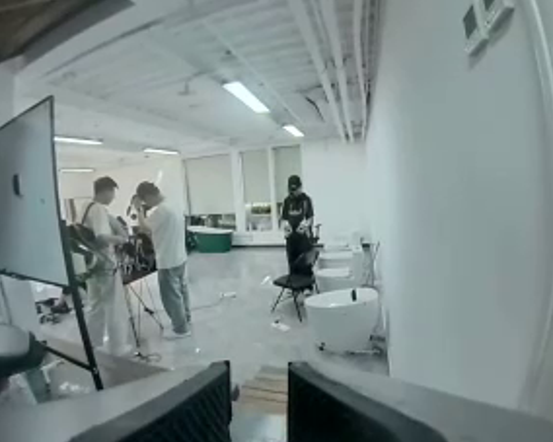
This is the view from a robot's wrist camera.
1. In this picture, how far from the camera is point column 174, row 26? Tell me briefly.
1.59 m.
2. camera distance: point column 261, row 59 less than point column 396, row 16? Return a boolean.
False
3. Estimate how far point column 419, row 195 lies from point column 390, row 20 in the physical scene. Tell me briefly.
Roughly 0.97 m in a straight line.
4. Depth to point column 390, row 20, please. Tell me briefly.
Looks like 1.35 m.
5. How much distance lies between point column 129, row 265 and point column 396, row 16, point to point? Tell me briefly.
It's about 2.84 m.
6. Using depth, how far is point column 174, row 26 from point column 158, row 76? Tell me briefly.
Somewhere around 1.40 m.
